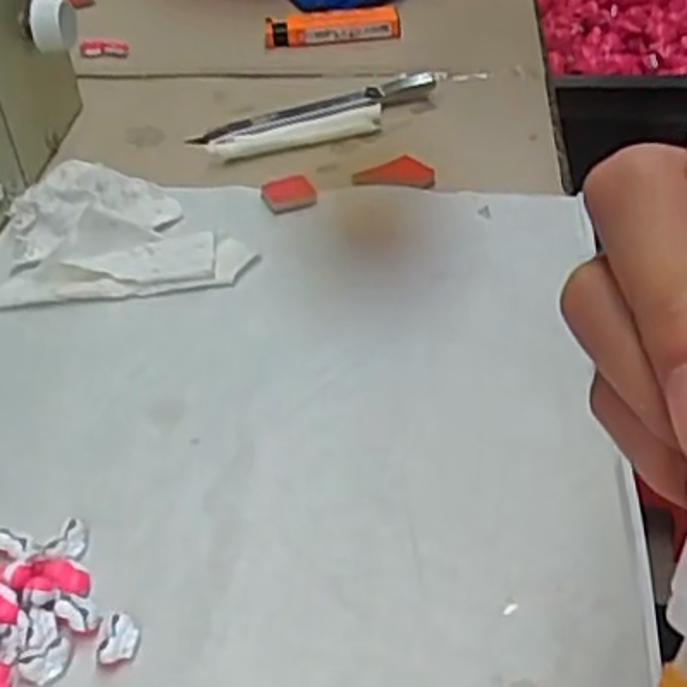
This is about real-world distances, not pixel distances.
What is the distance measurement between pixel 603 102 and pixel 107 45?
34.0cm

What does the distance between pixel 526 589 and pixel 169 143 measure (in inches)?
12.34

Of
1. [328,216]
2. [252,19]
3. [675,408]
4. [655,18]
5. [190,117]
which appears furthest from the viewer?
[655,18]

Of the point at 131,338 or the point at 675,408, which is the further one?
the point at 131,338

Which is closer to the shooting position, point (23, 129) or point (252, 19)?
point (23, 129)

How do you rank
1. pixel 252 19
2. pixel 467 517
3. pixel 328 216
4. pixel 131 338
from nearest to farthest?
pixel 467 517 < pixel 131 338 < pixel 328 216 < pixel 252 19

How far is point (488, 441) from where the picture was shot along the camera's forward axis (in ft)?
1.080

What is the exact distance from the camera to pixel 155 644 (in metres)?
0.286

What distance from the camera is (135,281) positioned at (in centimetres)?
41.1

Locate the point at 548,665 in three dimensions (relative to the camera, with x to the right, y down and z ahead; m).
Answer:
(0.056, 0.088, 0.270)

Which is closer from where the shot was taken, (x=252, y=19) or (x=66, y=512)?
(x=66, y=512)

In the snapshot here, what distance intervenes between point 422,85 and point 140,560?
31.5 cm

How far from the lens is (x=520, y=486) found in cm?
31.2

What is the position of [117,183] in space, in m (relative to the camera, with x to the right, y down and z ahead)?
(-0.102, -0.073, 0.454)

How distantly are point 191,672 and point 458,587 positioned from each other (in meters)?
0.078

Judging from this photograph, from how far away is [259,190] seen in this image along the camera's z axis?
458 mm

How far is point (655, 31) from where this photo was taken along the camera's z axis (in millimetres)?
846

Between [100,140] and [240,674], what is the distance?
1.032 feet

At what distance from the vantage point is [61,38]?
462 millimetres

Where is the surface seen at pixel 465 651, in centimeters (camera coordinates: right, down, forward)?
(3.4, 8.5, 27.6)

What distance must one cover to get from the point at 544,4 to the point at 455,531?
751mm

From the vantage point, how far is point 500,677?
0.270 meters

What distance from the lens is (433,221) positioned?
1.419 ft
